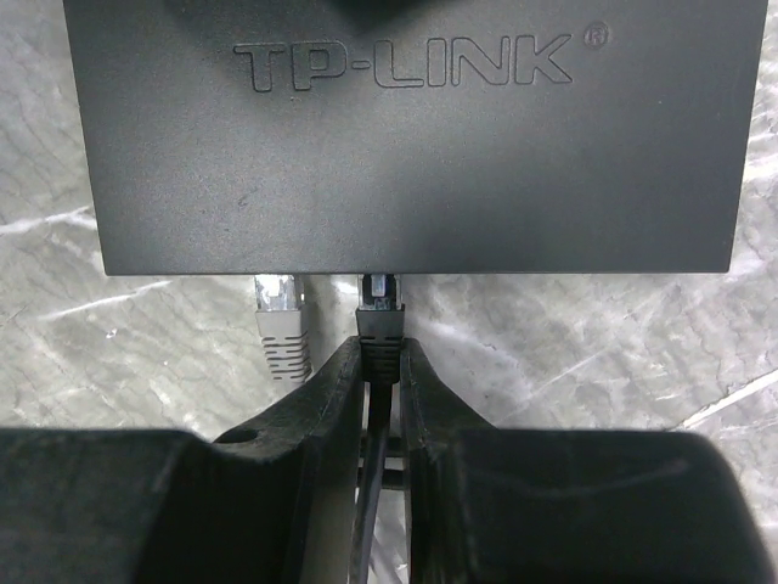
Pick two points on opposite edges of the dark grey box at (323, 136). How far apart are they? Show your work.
Real size ≈ 15.8 cm
Endpoints: (85, 136), (747, 136)
Size in pixels = 747 - 85 = 662 px
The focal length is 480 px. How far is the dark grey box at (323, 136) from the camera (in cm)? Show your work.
Distance from the camera = focal length · real size / size in pixels = 480 · 15.8 / 662 = 11.5 cm
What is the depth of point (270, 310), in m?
0.14
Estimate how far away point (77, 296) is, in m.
0.15
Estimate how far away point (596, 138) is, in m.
0.11
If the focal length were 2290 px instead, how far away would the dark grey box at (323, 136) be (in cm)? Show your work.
Distance from the camera = focal length · real size / size in pixels = 2290 · 15.8 / 662 = 54.7 cm
